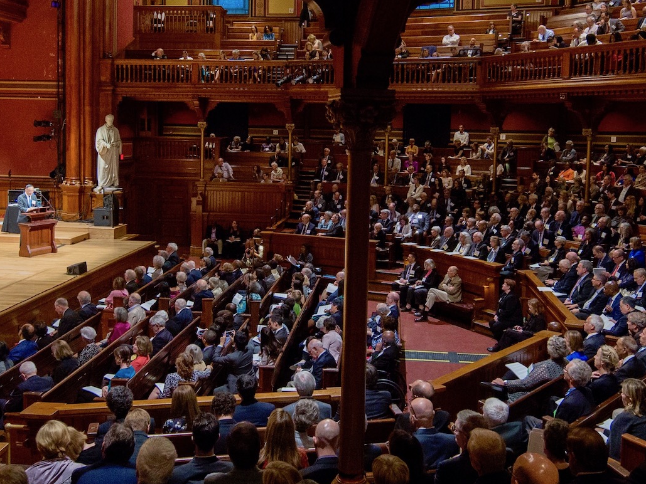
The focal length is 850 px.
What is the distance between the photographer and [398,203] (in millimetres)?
17834

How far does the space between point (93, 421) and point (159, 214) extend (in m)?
14.1

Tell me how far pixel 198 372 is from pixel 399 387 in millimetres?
1911

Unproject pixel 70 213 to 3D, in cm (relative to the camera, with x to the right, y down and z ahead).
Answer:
(-551, -61, 1864)

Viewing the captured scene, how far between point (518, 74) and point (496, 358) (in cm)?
954

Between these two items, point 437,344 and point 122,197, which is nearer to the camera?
point 437,344

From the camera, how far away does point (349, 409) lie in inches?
156

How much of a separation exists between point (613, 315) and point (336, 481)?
7285mm

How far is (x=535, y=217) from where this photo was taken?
593 inches

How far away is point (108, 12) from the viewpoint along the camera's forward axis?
19.5 meters

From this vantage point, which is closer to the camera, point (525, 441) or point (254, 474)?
point (254, 474)

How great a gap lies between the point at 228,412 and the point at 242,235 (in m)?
13.1

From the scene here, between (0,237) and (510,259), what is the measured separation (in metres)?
10.2

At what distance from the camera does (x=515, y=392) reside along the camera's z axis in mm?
7665

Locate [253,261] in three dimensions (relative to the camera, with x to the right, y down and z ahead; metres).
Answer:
(-1.18, 0.33, 14.48)

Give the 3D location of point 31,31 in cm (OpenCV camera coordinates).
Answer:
(-657, -475, 1940)

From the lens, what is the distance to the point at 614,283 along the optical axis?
10855 mm

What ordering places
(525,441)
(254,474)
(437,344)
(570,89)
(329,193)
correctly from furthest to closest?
(329,193), (570,89), (437,344), (525,441), (254,474)

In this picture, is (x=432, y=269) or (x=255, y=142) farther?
(x=255, y=142)

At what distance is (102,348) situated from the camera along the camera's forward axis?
29.5 feet

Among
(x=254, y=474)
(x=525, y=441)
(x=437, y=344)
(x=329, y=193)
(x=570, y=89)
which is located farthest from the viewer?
(x=329, y=193)

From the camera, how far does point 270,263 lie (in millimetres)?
14233

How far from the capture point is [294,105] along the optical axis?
2005 cm
